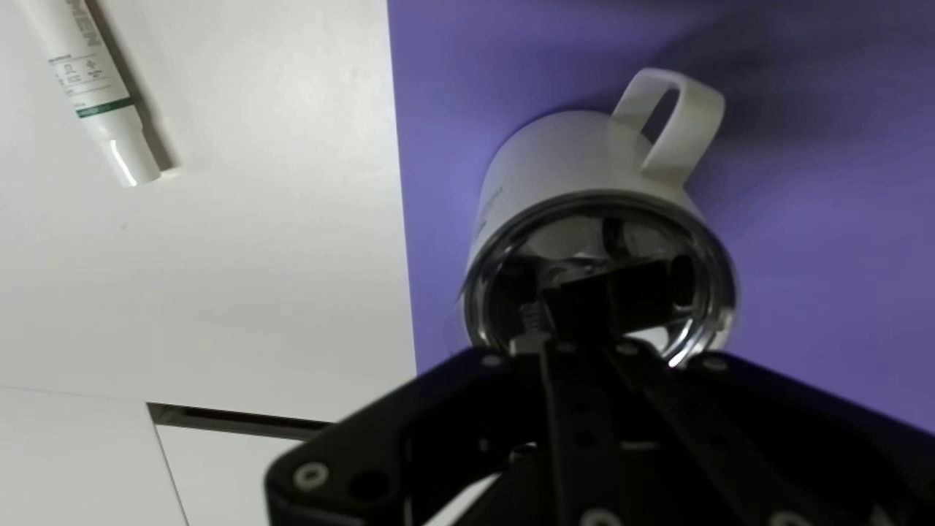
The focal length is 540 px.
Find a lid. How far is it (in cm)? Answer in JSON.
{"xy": [605, 269], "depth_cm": 16.9}
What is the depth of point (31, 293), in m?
0.315
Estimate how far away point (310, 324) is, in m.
0.308
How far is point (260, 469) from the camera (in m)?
0.378
